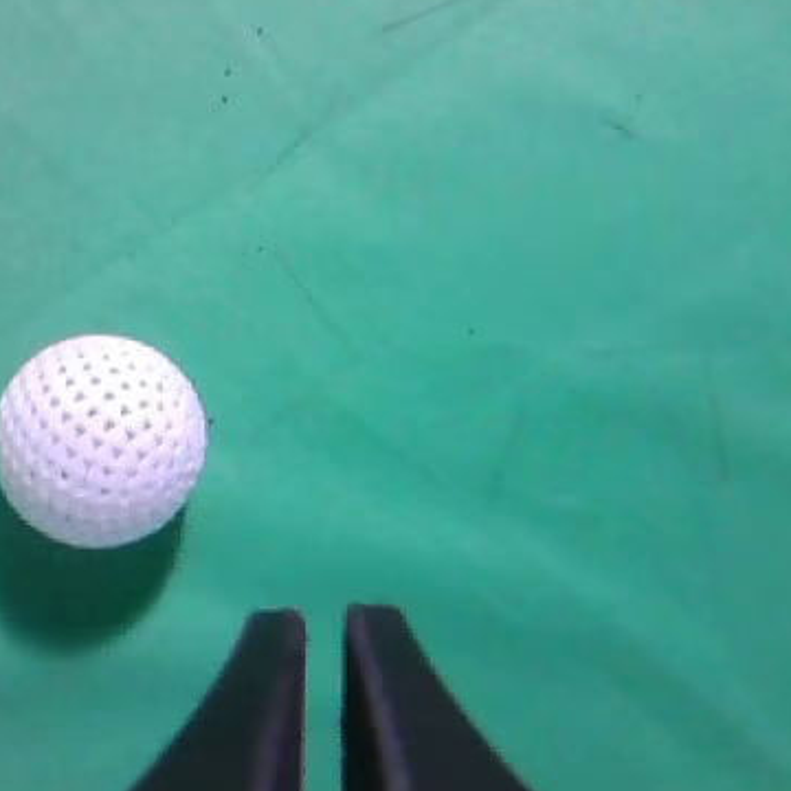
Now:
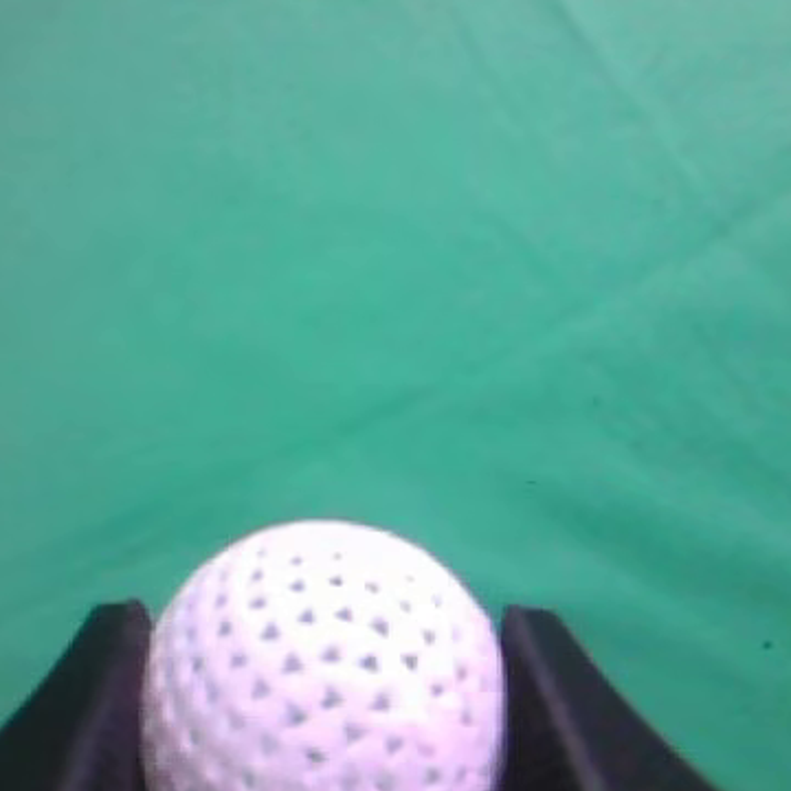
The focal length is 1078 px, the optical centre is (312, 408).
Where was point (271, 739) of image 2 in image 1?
moved
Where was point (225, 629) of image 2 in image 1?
moved
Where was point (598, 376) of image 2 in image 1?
[163, 333]
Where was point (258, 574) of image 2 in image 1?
moved
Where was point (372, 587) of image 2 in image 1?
moved
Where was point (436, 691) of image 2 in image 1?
moved
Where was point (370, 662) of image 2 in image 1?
moved
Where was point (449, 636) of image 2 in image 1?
moved
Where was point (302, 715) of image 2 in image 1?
moved
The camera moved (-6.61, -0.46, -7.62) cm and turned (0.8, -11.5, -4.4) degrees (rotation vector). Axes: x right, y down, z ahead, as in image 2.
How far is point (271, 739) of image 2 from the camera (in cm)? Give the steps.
Match in image 1: it moved, so can't triangulate
Estimated depth: about 9.9 cm
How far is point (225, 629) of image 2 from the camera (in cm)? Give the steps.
Match in image 1: it moved, so can't triangulate
Estimated depth: about 10.5 cm
